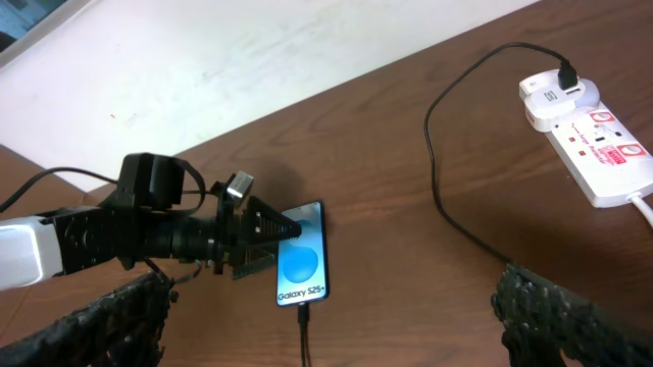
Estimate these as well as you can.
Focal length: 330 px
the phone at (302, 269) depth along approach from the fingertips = 0.304 m
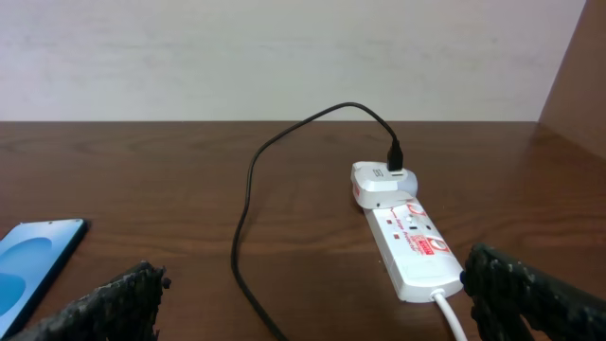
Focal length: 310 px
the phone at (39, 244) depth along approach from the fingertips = 0.173 m
